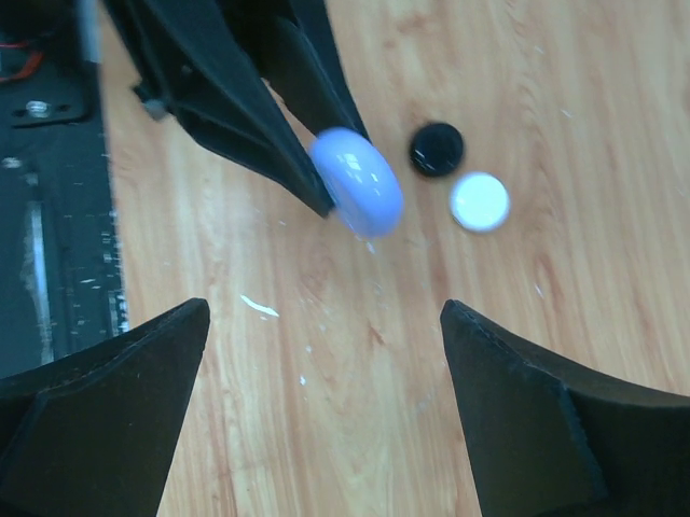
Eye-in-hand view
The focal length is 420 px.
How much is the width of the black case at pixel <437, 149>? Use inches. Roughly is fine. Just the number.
2
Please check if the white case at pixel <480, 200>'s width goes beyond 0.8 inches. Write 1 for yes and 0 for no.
1
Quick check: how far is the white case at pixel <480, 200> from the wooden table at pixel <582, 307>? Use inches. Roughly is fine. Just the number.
5
